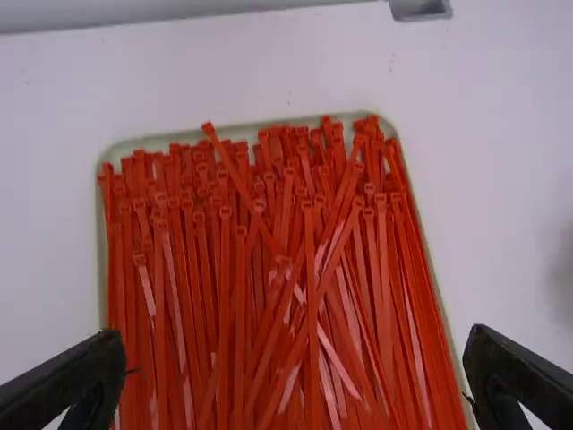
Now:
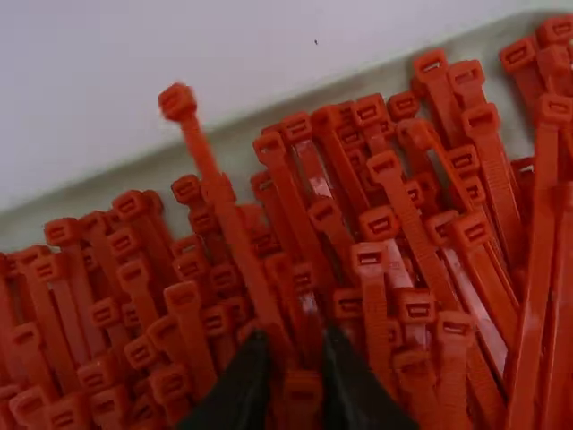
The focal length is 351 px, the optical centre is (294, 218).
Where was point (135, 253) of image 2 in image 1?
[204, 161]
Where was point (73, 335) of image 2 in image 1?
[172, 186]
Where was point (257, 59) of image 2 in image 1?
[264, 103]
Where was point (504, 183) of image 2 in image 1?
[340, 162]
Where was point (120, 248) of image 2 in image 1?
[198, 158]
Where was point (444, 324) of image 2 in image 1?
[308, 198]
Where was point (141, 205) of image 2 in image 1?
[209, 146]
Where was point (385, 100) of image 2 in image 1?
[309, 129]
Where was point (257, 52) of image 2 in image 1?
[264, 100]
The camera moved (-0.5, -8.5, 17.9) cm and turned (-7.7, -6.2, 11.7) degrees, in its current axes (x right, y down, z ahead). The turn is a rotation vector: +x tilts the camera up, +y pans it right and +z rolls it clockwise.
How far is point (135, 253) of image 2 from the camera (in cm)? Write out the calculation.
In image 1: (204, 161)
Lens distortion: small
With the camera's turn undone = (204, 161) rotated by (7.7, 6.2, -11.7) degrees = (227, 129)
Shift in y = 129 − 253 = -124 px
Pixels from centre = 129 − 218 = -89 px
Depth = (focal length × move down − pixels from centre × move ahead) / shift = (351 × (-8.5) − (-89) × 17.9) / (-124) = (-2983.5 − (-1593.1)) / (-124) = -1390.4 / (-124) = 11.2 cm
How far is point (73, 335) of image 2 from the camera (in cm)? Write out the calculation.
In image 1: (172, 186)
Lens distortion: small
With the camera's turn undone = (172, 186) rotated by (7.7, 6.2, -11.7) degrees = (203, 161)
Shift in y = 161 − 335 = -174 px
Pixels from centre = 161 − 218 = -57 px
Depth = (focal length × move down − pixels from centre × move ahead) / shift = (351 × (-8.5) − (-57) × 17.9) / (-174) = (-2983.5 − (-1020.3)) / (-174) = -1963.2 / (-174) = 11.3 cm
